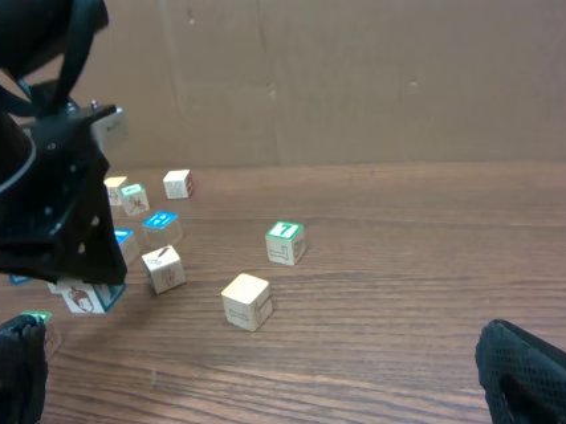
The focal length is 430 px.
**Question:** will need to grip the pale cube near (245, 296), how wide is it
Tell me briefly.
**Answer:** 46 millimetres, roughly.

